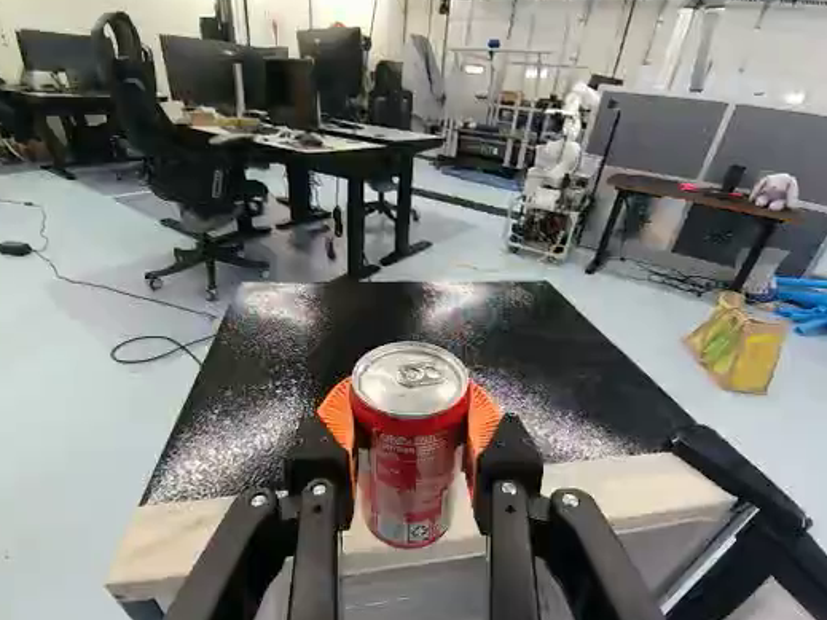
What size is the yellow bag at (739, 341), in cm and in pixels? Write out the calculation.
Actual size ≈ 33.3 cm
Endpoints: (716, 379), (756, 316)
Apparent size = sqrt((756 - 716)^2 + (379 - 316)^2) = 75 px
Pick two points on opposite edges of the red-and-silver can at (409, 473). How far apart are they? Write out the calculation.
Actual size ≈ 10.9 cm
Endpoints: (409, 341), (409, 547)
Apparent size = 547 - 341 = 206 px
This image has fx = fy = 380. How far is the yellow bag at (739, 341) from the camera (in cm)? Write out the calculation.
Depth = focal length * actual size / apparent size = 380 * 33.3 / 75 = 168.7 cm
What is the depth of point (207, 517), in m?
0.25
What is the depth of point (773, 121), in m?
2.39
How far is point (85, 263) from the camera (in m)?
2.25
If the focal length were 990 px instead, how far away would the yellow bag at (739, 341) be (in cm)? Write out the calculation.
Depth = focal length * actual size / apparent size = 990 * 33.3 / 75 = 439.6 cm
